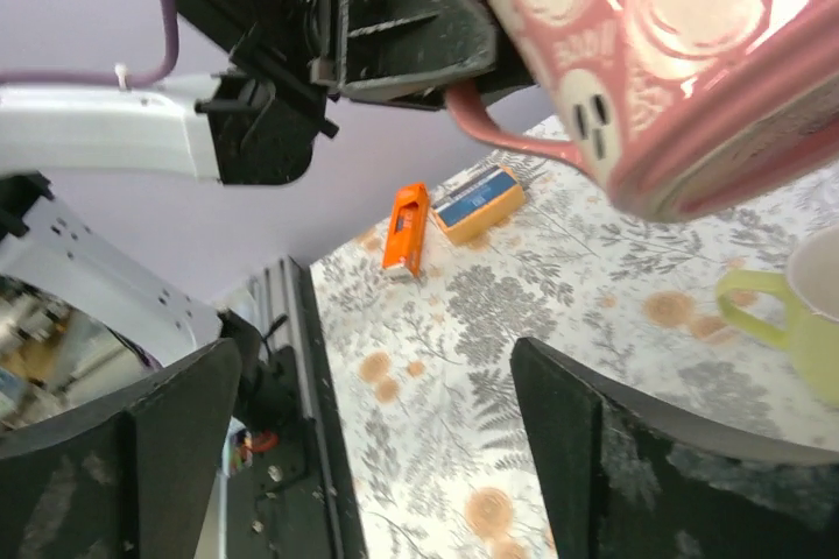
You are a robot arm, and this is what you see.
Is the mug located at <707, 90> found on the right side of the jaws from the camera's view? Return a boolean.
true

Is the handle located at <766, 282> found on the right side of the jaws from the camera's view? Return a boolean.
true

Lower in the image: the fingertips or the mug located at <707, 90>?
the fingertips

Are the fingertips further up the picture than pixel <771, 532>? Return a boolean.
true

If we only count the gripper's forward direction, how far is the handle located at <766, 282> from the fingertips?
roughly 121 mm

